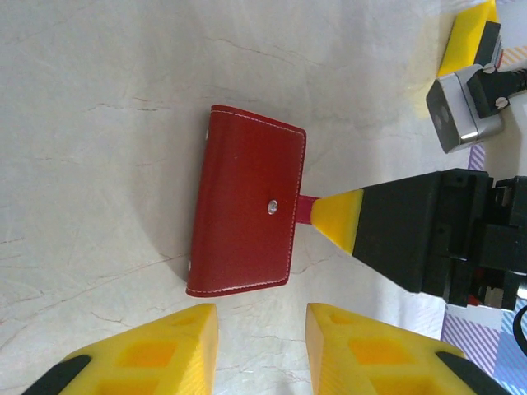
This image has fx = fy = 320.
Query: How far is it, along the gripper's heading, from the fingertips to the red cover at [253, 164]? Use a full sentence.
Result: The axial distance from the jaws to the red cover at [253, 164] is 0.110m.
Query: What lateral correction lines the TCP up with the red cover at [253, 164]? Use a full sentence.
Result: The arm's lateral step to align the jaws with the red cover at [253, 164] is 0.004m left.
Query: I'm the arm. In my wrist camera, how far is the red cover at [253, 164] above or below where I'm pointing? Use a full sentence.
Result: The TCP, moving up or down in the tool frame to center on the red cover at [253, 164], needs to go 0.008m up.
